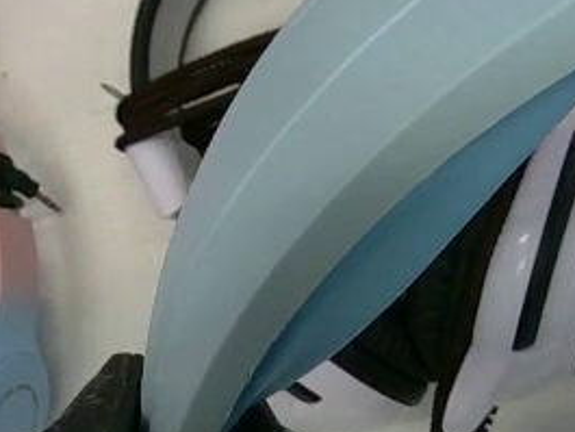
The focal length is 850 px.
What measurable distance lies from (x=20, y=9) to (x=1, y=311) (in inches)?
5.36

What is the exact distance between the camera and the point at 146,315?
1.153ft

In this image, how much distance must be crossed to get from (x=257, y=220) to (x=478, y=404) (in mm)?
155

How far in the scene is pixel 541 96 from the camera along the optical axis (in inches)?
3.61

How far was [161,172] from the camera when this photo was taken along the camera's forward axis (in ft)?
0.966

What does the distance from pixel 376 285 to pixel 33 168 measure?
289 mm

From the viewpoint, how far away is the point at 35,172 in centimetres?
36.2

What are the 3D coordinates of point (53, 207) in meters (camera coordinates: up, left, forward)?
(0.004, 0.098, 0.348)

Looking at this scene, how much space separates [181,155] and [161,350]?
20.5 cm

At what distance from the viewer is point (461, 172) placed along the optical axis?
0.096 m

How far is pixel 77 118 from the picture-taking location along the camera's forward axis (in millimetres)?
359

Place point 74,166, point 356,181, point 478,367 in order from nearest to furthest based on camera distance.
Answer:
1. point 356,181
2. point 478,367
3. point 74,166

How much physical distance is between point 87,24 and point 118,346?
0.448ft

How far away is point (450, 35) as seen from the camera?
87mm

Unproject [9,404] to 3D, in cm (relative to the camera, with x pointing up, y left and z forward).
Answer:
(-7.2, 10.7, 31.3)

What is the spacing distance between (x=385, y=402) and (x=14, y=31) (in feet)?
0.752

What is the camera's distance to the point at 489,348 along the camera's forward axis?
238 mm

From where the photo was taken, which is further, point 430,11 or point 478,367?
point 478,367

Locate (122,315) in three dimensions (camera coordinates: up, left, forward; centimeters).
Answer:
(-4.2, 7.0, 35.4)

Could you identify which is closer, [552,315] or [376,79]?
[376,79]

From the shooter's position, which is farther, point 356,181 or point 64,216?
point 64,216

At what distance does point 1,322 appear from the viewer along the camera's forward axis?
31.2 centimetres

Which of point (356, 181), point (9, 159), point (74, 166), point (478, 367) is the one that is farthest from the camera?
point (74, 166)
